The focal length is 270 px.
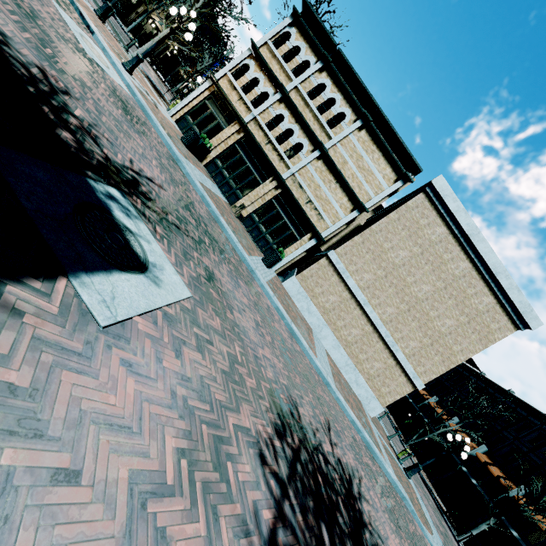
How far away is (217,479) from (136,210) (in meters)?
3.98

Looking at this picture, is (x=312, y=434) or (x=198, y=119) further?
(x=198, y=119)

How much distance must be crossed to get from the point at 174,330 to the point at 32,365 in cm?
170

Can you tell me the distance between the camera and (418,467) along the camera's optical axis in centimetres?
1405

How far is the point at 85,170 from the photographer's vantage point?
3834 mm

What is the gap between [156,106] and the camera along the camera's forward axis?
13.4 meters

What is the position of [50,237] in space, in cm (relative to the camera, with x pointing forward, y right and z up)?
(251, -204, 33)

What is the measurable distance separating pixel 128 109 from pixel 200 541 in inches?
399

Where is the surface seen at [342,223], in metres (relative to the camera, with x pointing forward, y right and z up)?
(15.35, 3.91, 2.76)

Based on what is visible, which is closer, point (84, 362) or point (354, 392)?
point (84, 362)

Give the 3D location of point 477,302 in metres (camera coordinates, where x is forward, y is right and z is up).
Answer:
(15.06, 11.27, -1.62)

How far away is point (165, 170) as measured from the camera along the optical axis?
313 inches

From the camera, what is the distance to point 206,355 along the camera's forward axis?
148 inches

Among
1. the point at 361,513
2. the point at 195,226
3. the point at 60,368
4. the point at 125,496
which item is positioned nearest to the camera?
the point at 125,496

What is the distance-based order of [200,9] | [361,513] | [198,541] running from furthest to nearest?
[200,9], [361,513], [198,541]

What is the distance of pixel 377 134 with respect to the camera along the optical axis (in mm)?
14906

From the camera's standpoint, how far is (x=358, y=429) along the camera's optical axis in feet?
32.9

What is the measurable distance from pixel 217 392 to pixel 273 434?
1345 mm

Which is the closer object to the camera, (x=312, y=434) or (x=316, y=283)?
(x=312, y=434)

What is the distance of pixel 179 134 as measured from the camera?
49.5 feet

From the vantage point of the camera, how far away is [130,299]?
301 centimetres

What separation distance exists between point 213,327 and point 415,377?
49.7 feet

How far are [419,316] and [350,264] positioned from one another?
15.9 feet
